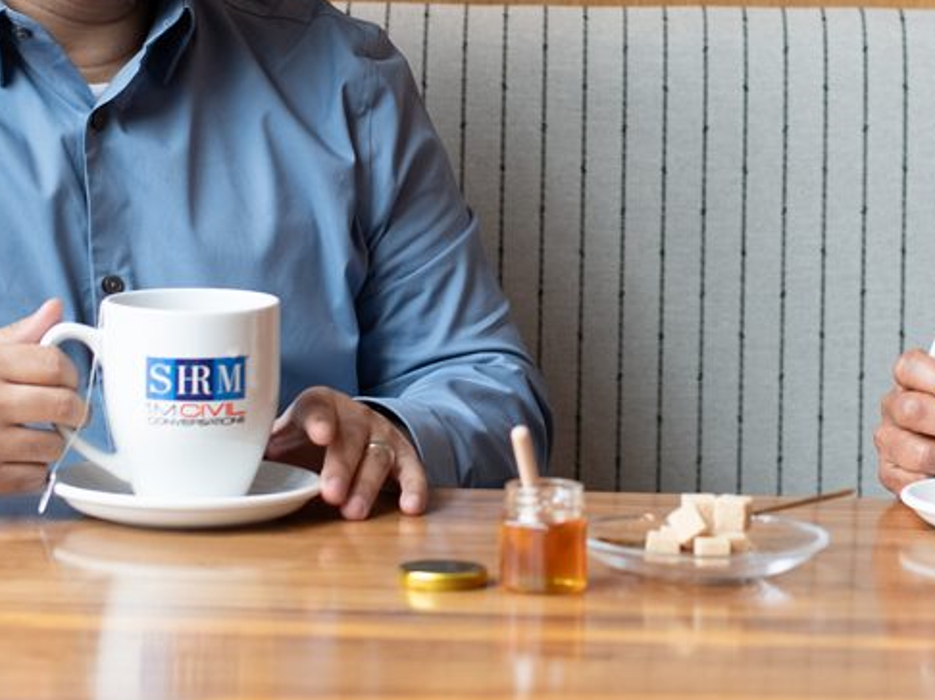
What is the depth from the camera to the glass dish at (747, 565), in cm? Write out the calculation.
Opposite edges: (589, 556), (828, 545)
Actual size across the line of sight ≈ 11.7 cm
Apparent size = sqrt((828 - 589)^2 + (556 - 545)^2) = 239 px
Focal length ≈ 2340 px
Depth = focal length * actual size / apparent size = 2340 * 11.7 / 239 = 114.6 cm
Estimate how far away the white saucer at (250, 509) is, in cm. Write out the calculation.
Opposite edges: (52, 496), (319, 494)
Actual size across the line of sight ≈ 13.3 cm
Apparent size = sqrt((319 - 52)^2 + (496 - 494)^2) = 267 px
Depth = focal length * actual size / apparent size = 2340 * 13.3 / 267 = 116.6 cm
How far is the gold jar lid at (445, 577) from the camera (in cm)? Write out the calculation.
Opposite edges: (401, 575), (490, 575)
Actual size across the line of sight ≈ 4.1 cm
Apparent size = 490 - 401 = 89 px
Depth = focal length * actual size / apparent size = 2340 * 4.1 / 89 = 107.8 cm
